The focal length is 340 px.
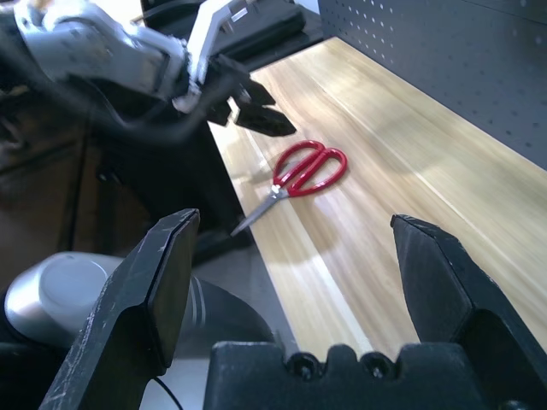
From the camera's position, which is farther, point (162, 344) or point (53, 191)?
point (53, 191)

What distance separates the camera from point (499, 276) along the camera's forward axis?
0.27 meters

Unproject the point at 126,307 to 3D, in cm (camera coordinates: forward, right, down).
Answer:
(7.6, -3.2, 2.3)

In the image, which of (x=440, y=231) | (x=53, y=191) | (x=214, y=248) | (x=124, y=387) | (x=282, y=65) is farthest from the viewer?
(x=53, y=191)

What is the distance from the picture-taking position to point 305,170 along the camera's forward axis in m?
0.41

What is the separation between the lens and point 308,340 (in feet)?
0.92

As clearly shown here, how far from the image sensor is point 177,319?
9.7cm

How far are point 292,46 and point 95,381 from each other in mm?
961

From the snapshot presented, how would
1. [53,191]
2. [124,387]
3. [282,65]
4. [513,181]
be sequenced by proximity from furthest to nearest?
[53,191] > [282,65] > [513,181] > [124,387]

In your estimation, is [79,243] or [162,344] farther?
[79,243]

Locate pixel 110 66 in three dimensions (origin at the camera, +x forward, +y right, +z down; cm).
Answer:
(29.8, -13.8, -12.4)

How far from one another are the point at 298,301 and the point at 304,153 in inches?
8.12

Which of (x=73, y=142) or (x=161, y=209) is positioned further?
(x=73, y=142)

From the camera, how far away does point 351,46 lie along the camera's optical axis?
0.60 metres

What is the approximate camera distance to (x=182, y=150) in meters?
0.81

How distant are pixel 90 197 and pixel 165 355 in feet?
5.14

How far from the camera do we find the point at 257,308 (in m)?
0.97

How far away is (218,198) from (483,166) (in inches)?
27.17

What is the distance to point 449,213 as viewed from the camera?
1.057 ft

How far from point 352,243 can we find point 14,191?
1.79 metres

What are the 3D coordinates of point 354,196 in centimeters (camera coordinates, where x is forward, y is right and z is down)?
(36.7, 9.5, -0.9)

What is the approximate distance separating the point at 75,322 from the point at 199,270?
0.82 m

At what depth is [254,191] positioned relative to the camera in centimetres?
41.4
